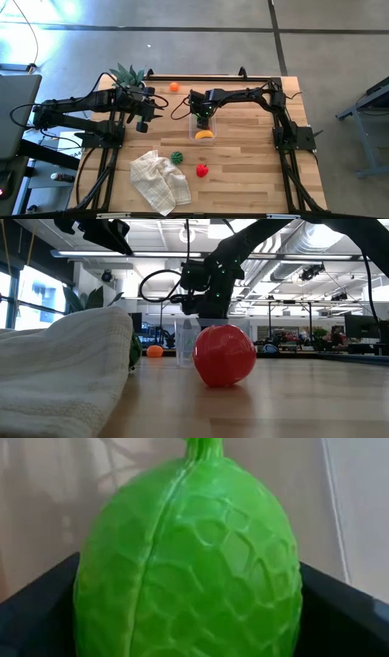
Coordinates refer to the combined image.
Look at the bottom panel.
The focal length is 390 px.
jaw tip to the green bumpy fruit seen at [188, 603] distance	4.2 centimeters
